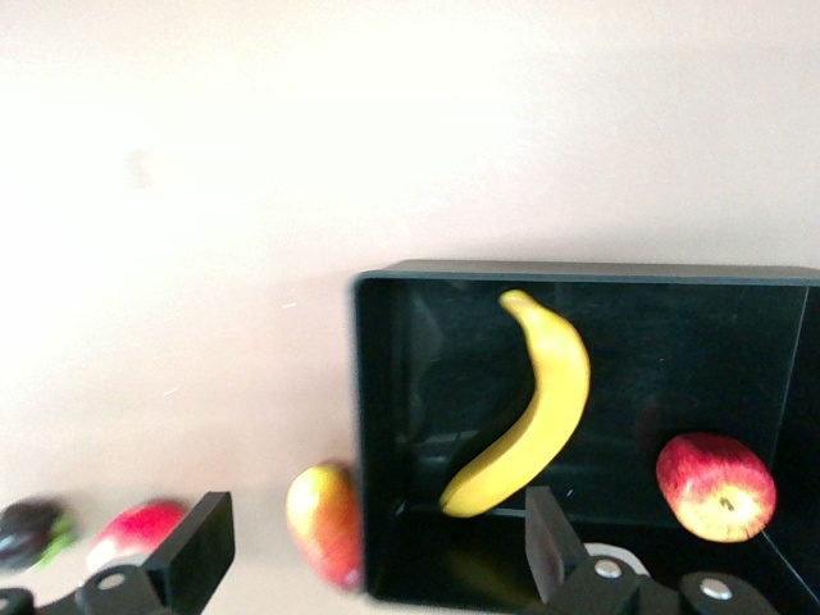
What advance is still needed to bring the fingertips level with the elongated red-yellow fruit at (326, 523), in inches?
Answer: 8.9
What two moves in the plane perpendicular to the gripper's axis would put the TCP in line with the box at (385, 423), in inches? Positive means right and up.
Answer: (-0.5, -1.6)
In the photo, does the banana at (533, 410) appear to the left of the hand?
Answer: No.
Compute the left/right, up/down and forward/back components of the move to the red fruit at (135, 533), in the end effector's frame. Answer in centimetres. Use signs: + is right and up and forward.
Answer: (-23.2, -15.2, 25.0)
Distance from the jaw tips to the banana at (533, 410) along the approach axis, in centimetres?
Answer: 20.9
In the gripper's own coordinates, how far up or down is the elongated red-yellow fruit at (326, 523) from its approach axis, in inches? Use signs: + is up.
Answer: -5.1
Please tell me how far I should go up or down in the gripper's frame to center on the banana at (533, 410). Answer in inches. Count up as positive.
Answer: -1.2
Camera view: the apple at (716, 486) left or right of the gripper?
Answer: right
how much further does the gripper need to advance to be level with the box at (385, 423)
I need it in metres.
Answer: 0.209
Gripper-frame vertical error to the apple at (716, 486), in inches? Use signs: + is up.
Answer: -2.7
